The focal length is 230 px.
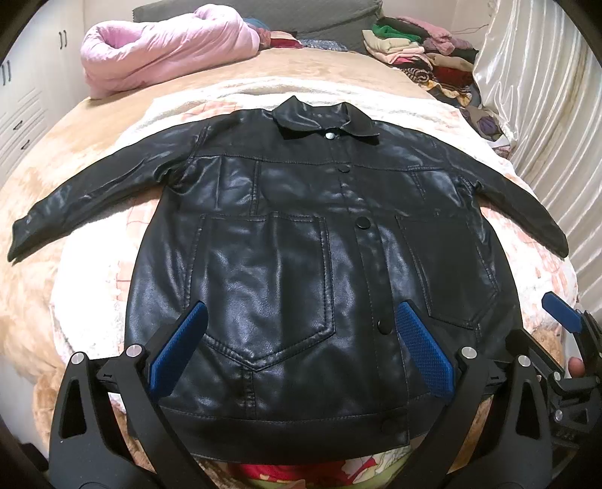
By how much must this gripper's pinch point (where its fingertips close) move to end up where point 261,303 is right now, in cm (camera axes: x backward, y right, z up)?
(-5.5, -3.2, -1.7)

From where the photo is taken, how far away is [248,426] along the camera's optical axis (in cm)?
13.0

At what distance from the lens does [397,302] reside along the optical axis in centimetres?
20.4

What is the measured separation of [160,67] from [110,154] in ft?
2.053

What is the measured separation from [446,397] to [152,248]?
24.5 cm

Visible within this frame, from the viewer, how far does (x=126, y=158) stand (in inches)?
11.16

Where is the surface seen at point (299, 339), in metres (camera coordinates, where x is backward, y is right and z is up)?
(-0.174, -0.001, -0.080)

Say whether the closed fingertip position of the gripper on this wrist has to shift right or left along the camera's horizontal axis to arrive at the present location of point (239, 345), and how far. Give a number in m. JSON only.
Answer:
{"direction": "left", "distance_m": 0.048}

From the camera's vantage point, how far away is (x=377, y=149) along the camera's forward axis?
0.369 metres

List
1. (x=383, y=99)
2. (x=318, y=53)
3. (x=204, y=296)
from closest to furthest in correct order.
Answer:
(x=204, y=296), (x=383, y=99), (x=318, y=53)

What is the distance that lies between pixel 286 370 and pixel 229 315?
6.3 centimetres

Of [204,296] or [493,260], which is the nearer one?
[204,296]

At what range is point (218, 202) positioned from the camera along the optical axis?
25.7 cm

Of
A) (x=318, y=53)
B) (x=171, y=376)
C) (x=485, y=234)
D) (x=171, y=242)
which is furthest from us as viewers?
(x=318, y=53)

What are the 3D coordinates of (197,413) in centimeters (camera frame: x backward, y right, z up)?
(-12.9, -8.0, -13.3)

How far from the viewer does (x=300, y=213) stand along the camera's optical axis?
0.816 feet

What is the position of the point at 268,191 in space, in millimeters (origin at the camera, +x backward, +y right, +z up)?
(-276, -39, 60)

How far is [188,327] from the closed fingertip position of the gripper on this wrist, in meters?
0.064

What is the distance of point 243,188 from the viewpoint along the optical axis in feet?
0.897

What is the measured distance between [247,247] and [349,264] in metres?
0.097

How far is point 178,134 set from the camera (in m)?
0.316

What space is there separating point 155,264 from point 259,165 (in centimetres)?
18.8

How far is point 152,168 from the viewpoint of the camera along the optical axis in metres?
0.255

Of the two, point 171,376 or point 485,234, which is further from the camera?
point 485,234

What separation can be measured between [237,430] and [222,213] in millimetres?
213

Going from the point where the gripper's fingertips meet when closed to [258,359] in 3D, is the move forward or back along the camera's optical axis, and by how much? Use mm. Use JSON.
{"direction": "forward", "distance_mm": 31}

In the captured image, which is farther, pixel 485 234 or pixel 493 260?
pixel 485 234
